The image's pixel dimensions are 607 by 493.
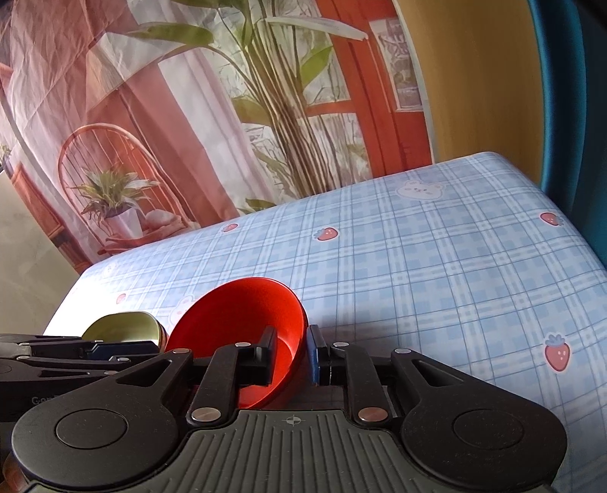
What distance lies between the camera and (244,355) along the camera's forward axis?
0.323ft

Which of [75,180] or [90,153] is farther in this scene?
[75,180]

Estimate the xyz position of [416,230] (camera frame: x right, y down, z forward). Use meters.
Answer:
(0.136, -0.038, 0.281)

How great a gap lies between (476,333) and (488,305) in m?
0.030

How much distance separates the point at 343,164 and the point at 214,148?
23.7cm

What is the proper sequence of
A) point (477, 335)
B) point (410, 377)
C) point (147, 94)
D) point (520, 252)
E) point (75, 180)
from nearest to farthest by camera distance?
point (410, 377)
point (477, 335)
point (520, 252)
point (147, 94)
point (75, 180)

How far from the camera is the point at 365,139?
40.2 cm

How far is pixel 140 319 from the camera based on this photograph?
10.86 inches

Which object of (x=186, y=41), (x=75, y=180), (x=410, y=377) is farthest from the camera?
(x=75, y=180)

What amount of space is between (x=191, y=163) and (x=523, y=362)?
23.04 inches

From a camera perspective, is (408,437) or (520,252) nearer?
(408,437)

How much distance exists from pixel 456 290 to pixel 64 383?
275 millimetres

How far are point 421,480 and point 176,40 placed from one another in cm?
54.8

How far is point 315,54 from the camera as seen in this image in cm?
32.7

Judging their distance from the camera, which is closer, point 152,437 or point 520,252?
point 152,437

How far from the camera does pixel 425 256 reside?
251 millimetres

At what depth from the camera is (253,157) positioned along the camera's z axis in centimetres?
48.0

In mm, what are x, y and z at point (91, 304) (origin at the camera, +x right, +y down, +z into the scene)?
(-393, 78, 459)

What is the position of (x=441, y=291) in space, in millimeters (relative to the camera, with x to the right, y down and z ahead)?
(129, 23, 217)

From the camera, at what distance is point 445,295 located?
21.2 cm

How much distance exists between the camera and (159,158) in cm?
50.8

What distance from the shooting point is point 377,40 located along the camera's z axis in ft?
0.957

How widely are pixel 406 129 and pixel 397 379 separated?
1.335 ft
